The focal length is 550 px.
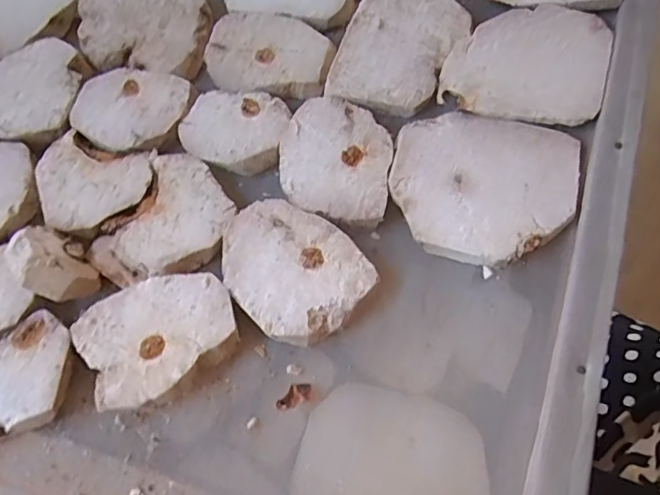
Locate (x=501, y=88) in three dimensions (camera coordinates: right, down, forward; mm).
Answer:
(94, -87, 300)

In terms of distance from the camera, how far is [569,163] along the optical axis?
0.927 ft

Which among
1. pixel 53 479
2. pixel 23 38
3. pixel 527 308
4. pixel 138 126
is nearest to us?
pixel 53 479

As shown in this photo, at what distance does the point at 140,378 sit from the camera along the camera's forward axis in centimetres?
26.0

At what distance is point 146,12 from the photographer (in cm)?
36.4

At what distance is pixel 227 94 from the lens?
33.8 centimetres

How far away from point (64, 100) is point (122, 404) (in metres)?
0.193

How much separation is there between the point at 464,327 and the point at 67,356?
204 mm

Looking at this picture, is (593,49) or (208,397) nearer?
(208,397)

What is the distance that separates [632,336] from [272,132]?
1.329ft

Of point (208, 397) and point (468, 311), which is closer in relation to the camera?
point (208, 397)

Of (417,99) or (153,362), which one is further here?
(417,99)

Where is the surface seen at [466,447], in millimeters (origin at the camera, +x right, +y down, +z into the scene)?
(71, 103, 283)

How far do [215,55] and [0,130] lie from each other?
0.437 ft

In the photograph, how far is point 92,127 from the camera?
0.333 metres

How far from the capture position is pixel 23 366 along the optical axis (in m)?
0.266

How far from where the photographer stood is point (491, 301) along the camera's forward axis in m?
0.309

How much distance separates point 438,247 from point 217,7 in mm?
226

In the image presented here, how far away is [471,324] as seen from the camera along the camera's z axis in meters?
0.306

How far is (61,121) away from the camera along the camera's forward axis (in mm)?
335

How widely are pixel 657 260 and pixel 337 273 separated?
1.962 feet

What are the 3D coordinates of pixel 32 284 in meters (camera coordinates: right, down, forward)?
(-0.144, 0.018, 0.274)

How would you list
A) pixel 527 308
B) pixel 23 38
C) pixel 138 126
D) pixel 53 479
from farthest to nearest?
1. pixel 23 38
2. pixel 138 126
3. pixel 527 308
4. pixel 53 479
